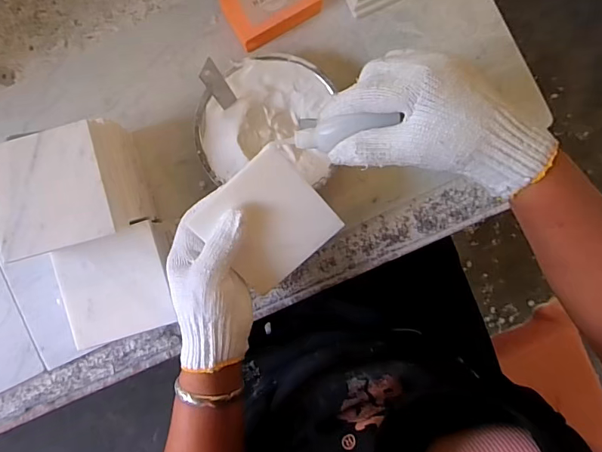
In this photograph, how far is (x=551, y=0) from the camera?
133.2 cm

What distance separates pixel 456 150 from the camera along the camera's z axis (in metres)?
0.296

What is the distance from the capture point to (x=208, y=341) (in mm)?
350

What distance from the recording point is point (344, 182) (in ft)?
1.537

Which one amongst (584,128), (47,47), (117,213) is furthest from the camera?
(584,128)

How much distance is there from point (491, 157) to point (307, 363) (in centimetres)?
31.8

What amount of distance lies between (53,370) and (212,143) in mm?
306

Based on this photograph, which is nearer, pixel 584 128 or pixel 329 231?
pixel 329 231

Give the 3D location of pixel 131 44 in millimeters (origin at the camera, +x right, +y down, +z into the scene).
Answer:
(-193, -205, 469)

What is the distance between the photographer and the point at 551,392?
64.3 cm

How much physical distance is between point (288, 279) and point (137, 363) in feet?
0.637

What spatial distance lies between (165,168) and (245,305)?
18.4 cm

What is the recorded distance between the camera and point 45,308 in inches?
17.86

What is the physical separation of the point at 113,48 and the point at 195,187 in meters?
0.185

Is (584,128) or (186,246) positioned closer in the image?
(186,246)

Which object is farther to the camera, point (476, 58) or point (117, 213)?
point (476, 58)

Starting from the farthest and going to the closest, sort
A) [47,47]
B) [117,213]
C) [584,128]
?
[584,128] → [47,47] → [117,213]

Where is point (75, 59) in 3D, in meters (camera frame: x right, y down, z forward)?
(-0.257, -0.189, 0.465)

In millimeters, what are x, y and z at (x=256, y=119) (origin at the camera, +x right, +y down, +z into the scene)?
(-47, -108, 432)

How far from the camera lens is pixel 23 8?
46.6cm

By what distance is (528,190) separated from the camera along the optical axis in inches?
12.12

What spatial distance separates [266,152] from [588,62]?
1.367 metres

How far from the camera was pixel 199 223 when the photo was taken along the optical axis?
1.206 feet
